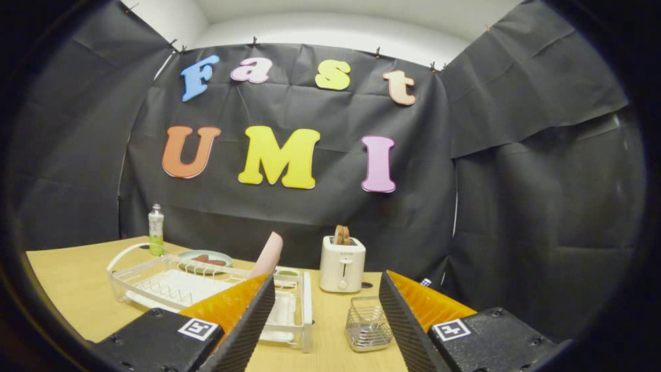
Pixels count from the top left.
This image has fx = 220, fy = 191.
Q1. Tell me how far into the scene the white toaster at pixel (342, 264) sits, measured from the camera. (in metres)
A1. It's 0.559 metres away.

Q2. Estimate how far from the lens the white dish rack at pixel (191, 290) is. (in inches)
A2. Around 14.9 inches.

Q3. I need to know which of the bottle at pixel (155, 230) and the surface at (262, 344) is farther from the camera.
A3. Farther: the bottle at pixel (155, 230)

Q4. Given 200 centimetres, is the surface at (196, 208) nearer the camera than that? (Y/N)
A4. Y

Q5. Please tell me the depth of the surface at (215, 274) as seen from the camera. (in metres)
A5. Its depth is about 0.560 metres.

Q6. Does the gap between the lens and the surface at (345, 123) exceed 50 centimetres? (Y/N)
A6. Y

